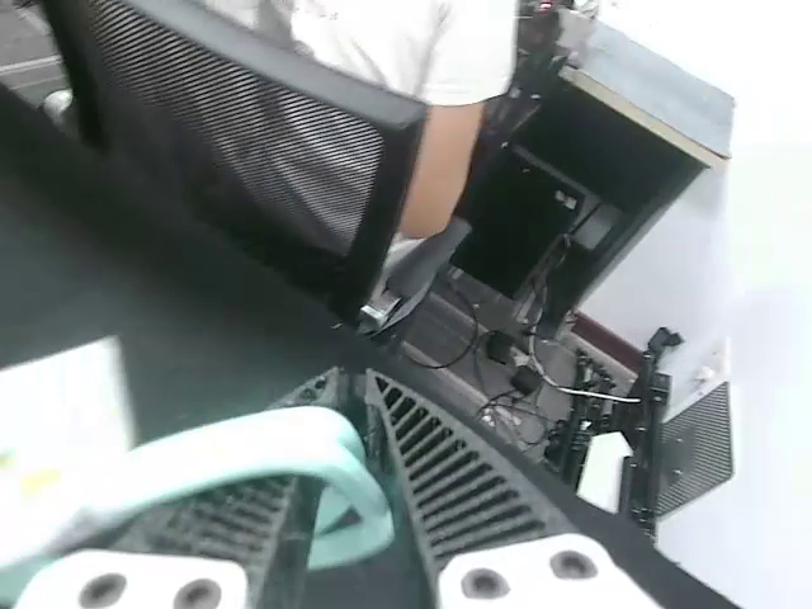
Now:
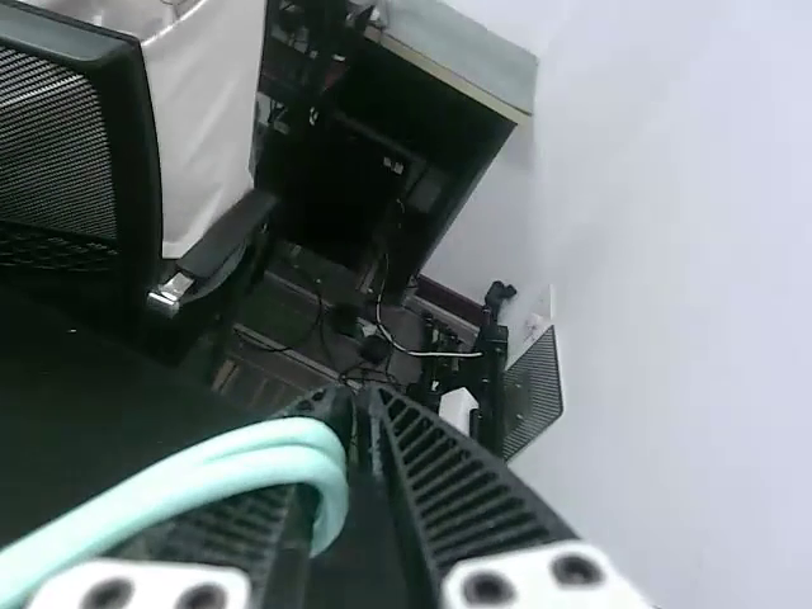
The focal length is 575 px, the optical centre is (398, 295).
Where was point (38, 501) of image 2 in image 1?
hidden
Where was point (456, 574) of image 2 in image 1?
on the gripper
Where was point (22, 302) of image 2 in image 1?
[300, 296]
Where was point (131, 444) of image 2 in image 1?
hidden
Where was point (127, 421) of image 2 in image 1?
hidden
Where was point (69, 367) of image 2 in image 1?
[334, 353]
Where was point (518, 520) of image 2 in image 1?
on the gripper
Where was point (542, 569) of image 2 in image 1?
on the gripper
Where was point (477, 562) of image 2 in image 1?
on the gripper
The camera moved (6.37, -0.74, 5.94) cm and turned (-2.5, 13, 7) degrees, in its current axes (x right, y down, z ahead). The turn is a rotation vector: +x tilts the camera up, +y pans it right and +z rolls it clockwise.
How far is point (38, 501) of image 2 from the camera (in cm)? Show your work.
Same point in image 1: hidden, so can't triangulate
Depth by eye: about 30.7 cm
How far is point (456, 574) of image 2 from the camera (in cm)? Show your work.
Same point in image 1: it moves with the camera, so can't triangulate
Depth by eye: about 7.5 cm
